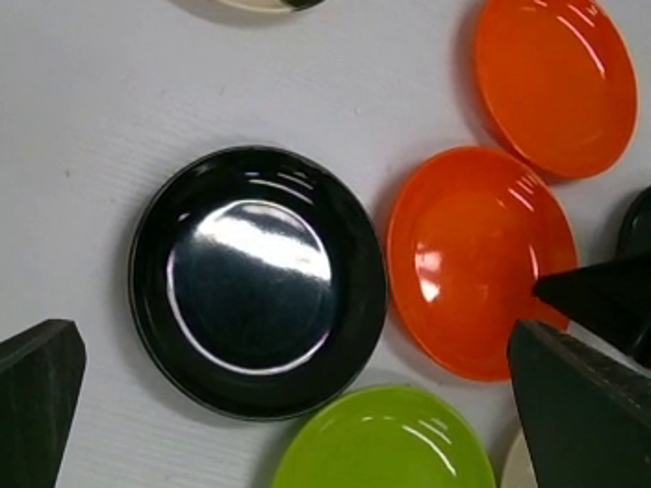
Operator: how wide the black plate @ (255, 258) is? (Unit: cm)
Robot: 14.5
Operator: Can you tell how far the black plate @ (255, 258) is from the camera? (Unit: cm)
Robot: 40.7
